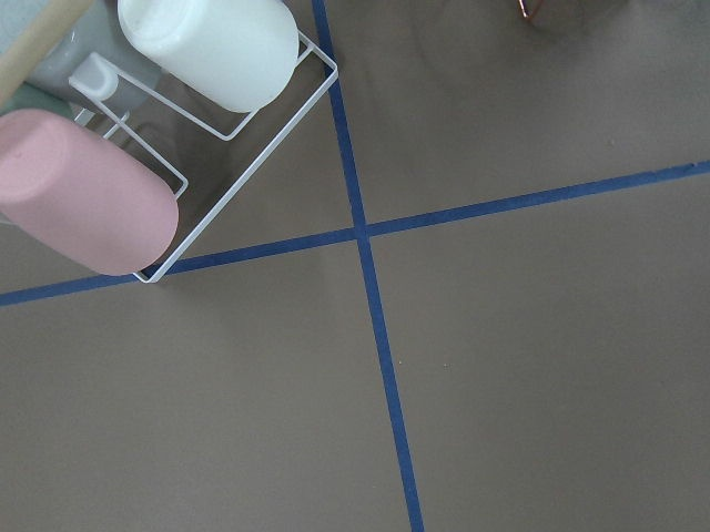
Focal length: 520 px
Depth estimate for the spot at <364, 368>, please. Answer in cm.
~39.7cm
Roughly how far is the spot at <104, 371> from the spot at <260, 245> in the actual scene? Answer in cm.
~15.6cm
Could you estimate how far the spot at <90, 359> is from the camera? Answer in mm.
~402mm
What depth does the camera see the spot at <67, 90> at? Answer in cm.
~28.7cm
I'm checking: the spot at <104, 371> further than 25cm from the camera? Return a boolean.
true
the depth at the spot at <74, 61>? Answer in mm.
~272mm
